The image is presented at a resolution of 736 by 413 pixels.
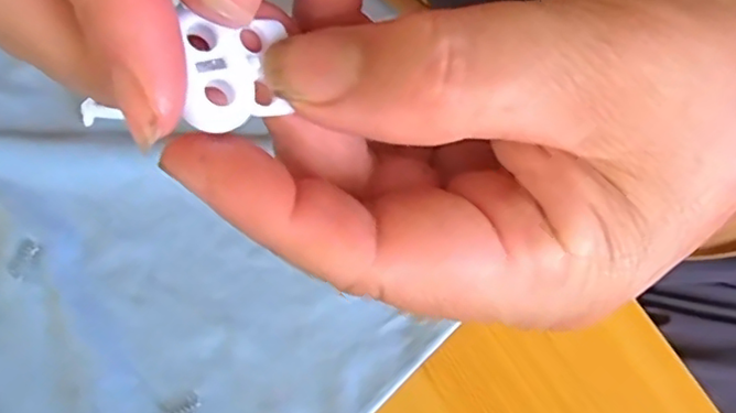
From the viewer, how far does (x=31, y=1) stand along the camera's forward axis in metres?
0.11

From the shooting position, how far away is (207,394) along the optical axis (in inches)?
8.30

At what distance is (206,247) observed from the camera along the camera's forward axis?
22.4 centimetres

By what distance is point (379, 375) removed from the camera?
0.705 feet

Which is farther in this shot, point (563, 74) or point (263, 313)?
point (263, 313)

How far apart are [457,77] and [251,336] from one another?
130 mm

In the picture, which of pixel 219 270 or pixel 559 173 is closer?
pixel 559 173

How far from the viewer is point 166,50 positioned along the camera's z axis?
105mm

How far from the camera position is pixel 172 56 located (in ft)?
0.35

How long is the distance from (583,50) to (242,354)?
0.14m

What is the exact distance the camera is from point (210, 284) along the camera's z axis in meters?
0.22

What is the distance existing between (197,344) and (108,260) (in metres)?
0.04

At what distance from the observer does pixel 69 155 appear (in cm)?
22.2

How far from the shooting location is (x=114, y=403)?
20.7 cm

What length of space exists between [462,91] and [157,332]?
14.2 cm

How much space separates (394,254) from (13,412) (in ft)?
0.50

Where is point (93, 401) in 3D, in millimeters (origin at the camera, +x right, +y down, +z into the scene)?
(-85, 60, 206)

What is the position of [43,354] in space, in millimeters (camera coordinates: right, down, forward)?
(-102, 47, 208)

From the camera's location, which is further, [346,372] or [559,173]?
[346,372]

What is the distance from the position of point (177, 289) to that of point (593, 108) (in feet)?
0.48

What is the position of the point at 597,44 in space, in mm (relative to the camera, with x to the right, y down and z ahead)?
(38, -27, 119)
